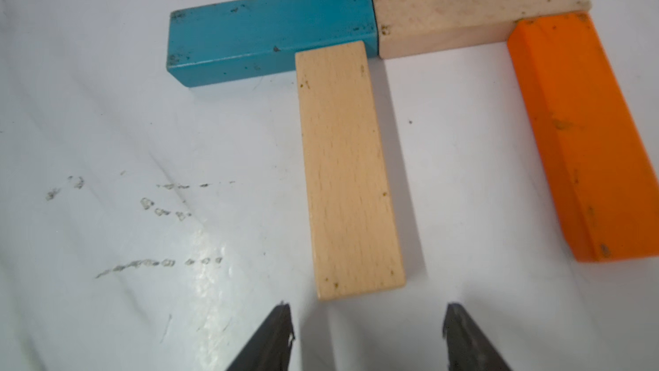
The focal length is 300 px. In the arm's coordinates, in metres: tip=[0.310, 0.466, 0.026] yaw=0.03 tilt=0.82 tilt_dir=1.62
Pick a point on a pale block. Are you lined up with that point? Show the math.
Pale block: pixel (348, 171)
Going straight down, the gripper lands at: (367, 320)
Gap right in the picture ≈ -0.007 m
Gap up in the picture ≈ 0.046 m
Picture right, in the arm's axes = (cos(yaw), sin(yaw)) = (cos(0.03), sin(0.03)) = (1.000, 0.030)
Picture up, in the arm's axes = (-sin(yaw), cos(yaw)) = (-0.030, 1.000)
Move = gap right × picture right + gap up × picture up = -0.007 × (1.000, 0.030) + 0.046 × (-0.030, 1.000) = (-0.008, 0.046) m
Goal = tip + move = (0.310, 0.466) + (-0.008, 0.046) = (0.302, 0.512) m
Length of the move = √((-0.008)² + 0.046²) = 0.047 m
Lined up (within 0.02 m)? 0.047 ≥ 0.02, so no
